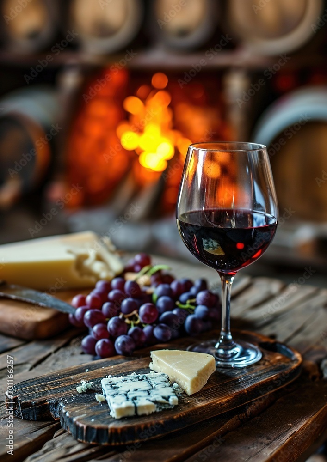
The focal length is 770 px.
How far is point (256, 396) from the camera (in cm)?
69.0
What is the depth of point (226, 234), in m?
0.71
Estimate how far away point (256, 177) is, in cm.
71.4
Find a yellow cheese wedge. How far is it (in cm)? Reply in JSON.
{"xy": [184, 367], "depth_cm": 68.3}
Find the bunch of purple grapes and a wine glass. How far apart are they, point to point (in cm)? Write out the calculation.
Bunch of purple grapes: pixel (143, 311), depth ≈ 78.6 cm
Wine glass: pixel (228, 225), depth ≈ 71.2 cm
Offset in the image plane ≈ 11.9 cm
Depth offset = 78.6 - 71.2 = 7.4 cm
Straight-line distance = √(offset in the image plane² + depth offset²) = √(11.9² + 7.4²) = 14.0 cm
